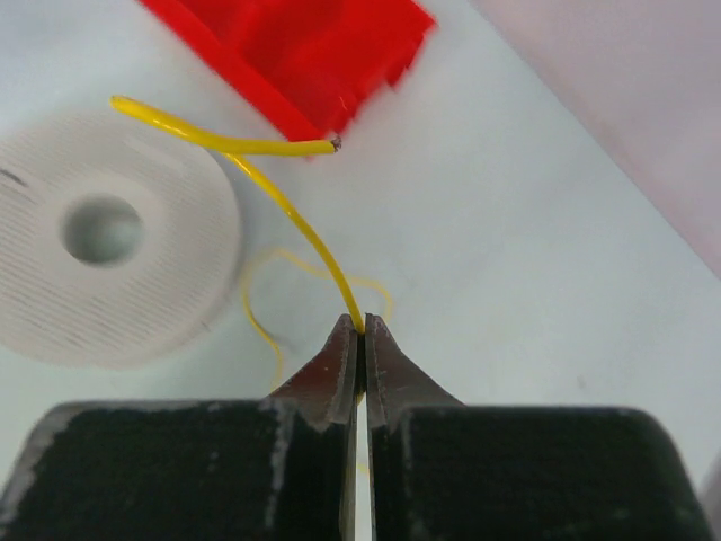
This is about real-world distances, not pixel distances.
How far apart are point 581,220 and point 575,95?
155mm

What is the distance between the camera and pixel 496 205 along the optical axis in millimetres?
486

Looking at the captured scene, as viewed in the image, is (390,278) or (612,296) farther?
(612,296)

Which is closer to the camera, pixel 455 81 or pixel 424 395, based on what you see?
pixel 424 395

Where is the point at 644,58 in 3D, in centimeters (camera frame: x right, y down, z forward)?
(28.7, -22.1, 44.7)

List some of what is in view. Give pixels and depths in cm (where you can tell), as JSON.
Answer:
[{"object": "spool", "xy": [107, 237], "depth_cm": 35.4}, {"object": "wire", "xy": [295, 214]}]

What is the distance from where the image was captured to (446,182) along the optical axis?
47.9cm

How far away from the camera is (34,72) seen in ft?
1.341

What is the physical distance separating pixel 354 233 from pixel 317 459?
39.9 centimetres

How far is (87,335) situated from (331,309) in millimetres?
198

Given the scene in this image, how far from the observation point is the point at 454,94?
1.672 feet

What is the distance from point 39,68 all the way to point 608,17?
563 mm

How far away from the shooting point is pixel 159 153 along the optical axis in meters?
0.350

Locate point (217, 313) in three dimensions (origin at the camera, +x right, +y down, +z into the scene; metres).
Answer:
(-0.132, 0.036, 0.394)

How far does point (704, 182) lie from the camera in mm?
479

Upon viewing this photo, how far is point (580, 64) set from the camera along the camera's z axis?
0.501 m

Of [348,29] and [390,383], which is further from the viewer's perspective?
[348,29]

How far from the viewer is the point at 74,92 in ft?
1.354
